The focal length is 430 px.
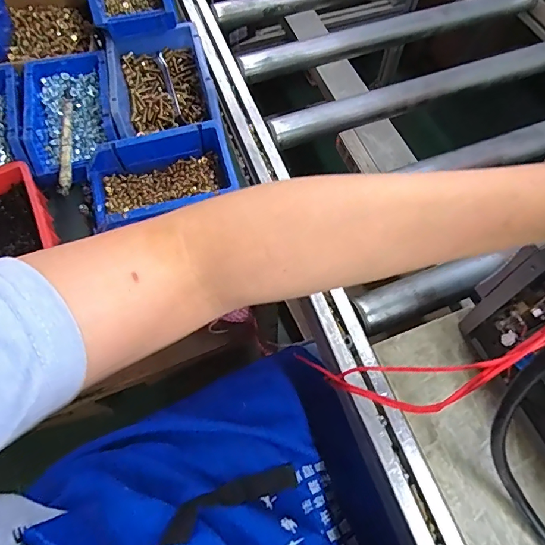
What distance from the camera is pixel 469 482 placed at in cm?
43.9

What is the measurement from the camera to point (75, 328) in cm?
19.3

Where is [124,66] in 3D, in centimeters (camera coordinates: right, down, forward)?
(-19.7, -27.7, 54.4)

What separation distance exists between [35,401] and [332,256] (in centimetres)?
14.8

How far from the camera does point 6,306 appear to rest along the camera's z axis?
0.185 metres

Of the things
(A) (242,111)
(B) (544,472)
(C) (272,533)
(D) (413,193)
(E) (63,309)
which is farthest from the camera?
(A) (242,111)

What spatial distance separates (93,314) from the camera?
20.1cm

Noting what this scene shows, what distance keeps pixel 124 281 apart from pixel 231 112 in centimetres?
45.4

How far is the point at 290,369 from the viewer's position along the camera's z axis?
0.649 m

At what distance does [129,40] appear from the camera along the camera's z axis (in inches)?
20.82

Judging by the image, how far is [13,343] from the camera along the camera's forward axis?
18.2 centimetres

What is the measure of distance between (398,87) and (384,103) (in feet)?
0.121

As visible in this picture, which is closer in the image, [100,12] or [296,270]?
[296,270]

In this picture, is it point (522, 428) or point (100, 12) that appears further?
point (100, 12)

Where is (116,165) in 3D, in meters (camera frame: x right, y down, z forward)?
(-0.178, -0.126, 0.485)

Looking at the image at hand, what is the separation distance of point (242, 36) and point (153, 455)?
0.959 metres

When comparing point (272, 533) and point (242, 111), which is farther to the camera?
point (242, 111)

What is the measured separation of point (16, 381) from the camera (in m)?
0.181

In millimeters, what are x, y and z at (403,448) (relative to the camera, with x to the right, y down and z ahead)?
(127, 165, 452)

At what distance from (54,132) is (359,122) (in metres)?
0.429

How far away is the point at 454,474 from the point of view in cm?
44.1

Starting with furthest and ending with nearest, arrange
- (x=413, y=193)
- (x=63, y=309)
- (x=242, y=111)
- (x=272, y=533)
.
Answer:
(x=242, y=111) → (x=272, y=533) → (x=413, y=193) → (x=63, y=309)

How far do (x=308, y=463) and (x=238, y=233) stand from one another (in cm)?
43.2
